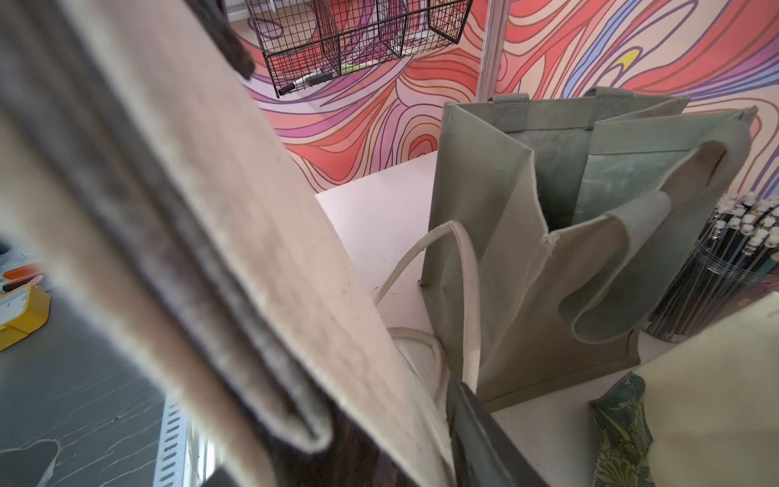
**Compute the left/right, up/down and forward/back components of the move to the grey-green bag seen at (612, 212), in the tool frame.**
You'd move 14.1cm right, 3.1cm up and 9.3cm forward.

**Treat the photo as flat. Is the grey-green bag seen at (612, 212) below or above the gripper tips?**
The grey-green bag seen at (612, 212) appears above the gripper tips in the photo.

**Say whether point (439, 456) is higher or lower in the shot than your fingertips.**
In the shot, point (439, 456) appears lower than the fingertips.

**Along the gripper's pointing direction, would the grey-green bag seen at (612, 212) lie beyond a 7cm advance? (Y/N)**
Y

